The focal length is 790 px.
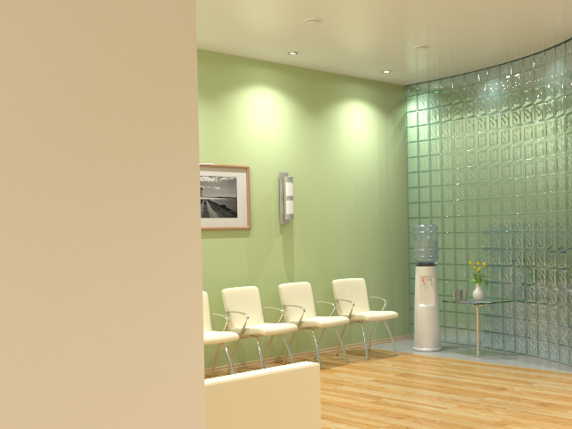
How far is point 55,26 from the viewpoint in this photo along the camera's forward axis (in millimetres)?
2853

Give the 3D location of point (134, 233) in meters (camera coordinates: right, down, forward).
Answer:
(-0.57, 0.07, 3.03)

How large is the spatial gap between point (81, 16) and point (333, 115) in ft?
22.1

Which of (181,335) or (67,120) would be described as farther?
(181,335)

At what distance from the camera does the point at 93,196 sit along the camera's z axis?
2.92m

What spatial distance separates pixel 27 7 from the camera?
279 cm

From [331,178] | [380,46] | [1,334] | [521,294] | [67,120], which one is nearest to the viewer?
[1,334]

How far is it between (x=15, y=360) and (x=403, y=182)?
806 cm

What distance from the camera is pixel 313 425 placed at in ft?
13.7

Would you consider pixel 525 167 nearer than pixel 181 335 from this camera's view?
No

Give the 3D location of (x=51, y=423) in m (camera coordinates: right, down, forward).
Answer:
(-0.82, 0.73, 2.79)

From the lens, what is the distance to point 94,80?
2.94m

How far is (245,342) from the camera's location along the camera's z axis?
8533 mm

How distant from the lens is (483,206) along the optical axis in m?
9.34

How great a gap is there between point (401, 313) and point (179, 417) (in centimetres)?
737

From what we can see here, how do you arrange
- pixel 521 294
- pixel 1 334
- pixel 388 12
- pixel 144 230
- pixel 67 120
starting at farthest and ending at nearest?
pixel 521 294
pixel 388 12
pixel 144 230
pixel 67 120
pixel 1 334

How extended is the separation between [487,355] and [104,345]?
6.62 metres

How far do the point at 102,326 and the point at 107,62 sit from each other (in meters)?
0.97

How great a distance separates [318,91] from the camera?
936 centimetres

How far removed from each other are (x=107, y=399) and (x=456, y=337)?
737 cm

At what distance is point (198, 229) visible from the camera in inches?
127

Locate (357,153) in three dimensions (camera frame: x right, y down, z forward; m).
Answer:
(0.89, -0.76, 9.77)

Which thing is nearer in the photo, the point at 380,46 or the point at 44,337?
the point at 44,337
